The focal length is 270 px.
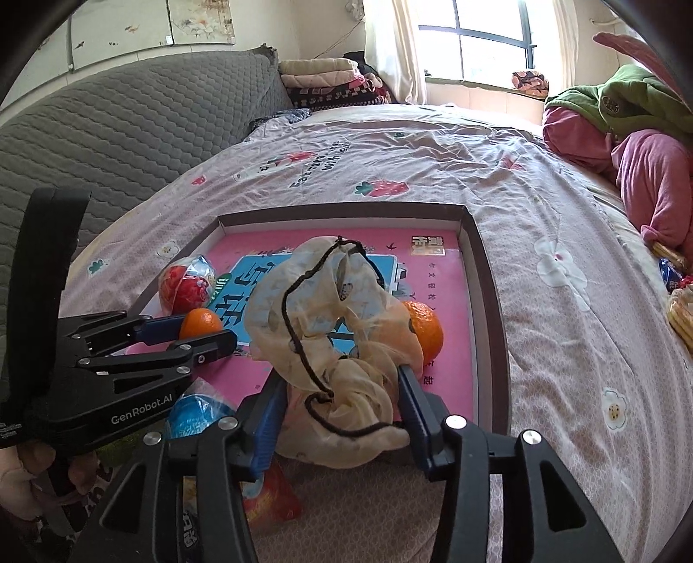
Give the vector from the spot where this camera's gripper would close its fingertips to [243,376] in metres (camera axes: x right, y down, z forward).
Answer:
(-0.069, 0.013, 0.037)

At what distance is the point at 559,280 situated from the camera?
180 millimetres

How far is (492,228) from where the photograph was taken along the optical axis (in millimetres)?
255

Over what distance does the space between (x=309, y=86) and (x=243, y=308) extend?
182.2cm

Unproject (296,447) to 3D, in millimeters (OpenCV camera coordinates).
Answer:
(-19, 56, 92)

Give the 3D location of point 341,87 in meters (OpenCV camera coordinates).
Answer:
(-0.015, -1.422, 1.326)

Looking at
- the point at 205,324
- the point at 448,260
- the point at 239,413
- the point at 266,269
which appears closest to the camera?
the point at 239,413

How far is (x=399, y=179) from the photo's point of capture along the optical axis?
0.37 m

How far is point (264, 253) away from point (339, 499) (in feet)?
0.80

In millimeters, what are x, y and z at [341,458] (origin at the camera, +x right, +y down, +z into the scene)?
(-1, 57, 86)

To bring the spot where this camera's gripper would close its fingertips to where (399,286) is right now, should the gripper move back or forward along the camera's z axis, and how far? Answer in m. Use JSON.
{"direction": "forward", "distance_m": 0.077}

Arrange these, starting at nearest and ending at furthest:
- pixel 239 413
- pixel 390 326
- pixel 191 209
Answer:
1. pixel 239 413
2. pixel 390 326
3. pixel 191 209

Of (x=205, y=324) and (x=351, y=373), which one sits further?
(x=205, y=324)

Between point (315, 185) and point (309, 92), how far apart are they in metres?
1.58

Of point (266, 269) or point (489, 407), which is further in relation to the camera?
point (266, 269)

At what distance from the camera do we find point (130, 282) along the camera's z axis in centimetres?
27.6

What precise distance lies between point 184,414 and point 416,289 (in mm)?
176

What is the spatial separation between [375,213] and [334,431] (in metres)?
0.23

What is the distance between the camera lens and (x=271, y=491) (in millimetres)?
90

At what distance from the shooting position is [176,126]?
67.8 cm

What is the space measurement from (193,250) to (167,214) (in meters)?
0.25

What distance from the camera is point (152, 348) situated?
0.636ft

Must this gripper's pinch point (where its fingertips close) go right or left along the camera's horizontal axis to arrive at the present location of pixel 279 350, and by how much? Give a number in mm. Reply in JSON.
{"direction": "left", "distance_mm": 26}

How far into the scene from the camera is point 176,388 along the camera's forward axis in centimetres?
10.3

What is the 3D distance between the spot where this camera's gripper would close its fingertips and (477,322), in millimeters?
98

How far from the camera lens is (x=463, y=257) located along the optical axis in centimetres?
21.8

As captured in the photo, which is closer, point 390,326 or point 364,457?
point 364,457
